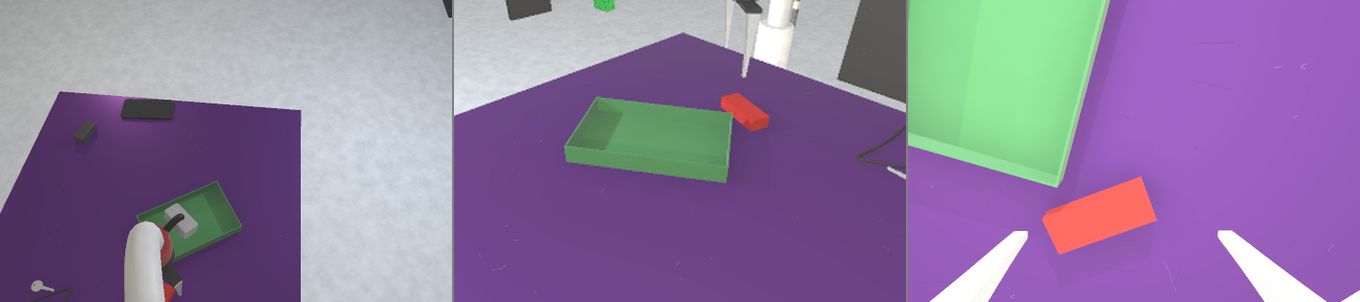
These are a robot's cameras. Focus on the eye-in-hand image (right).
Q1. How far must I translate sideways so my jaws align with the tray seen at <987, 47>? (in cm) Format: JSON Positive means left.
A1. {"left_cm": 10.1}

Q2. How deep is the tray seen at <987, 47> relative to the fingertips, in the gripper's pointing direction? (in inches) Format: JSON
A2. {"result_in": 3.5}

